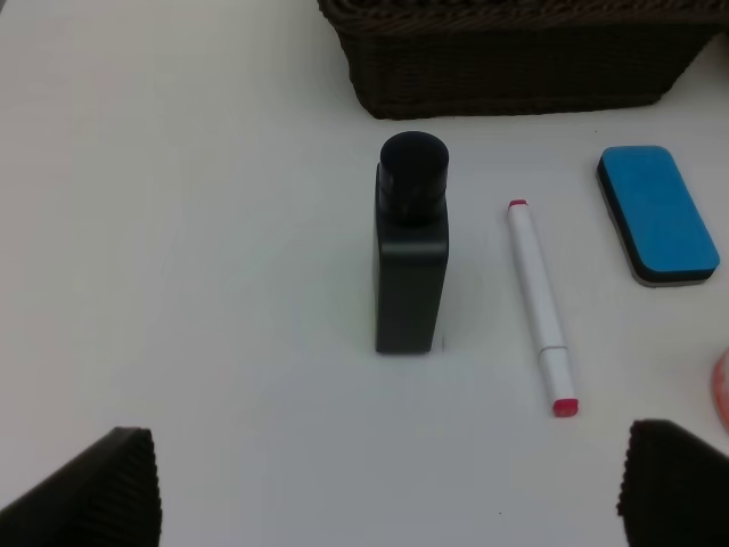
In the comparison between the spot at pixel (388, 209) and the spot at pixel (324, 424), the closer to the camera is the spot at pixel (388, 209).
The z-distance from the camera to the spot at pixel (256, 137) is 519mm.
Seen from the camera, the spot at pixel (147, 384) lies at a depth of 398mm.
Between the spot at pixel (146, 181) and the spot at pixel (420, 434), the greater distance from the camera belongs to the spot at pixel (146, 181).
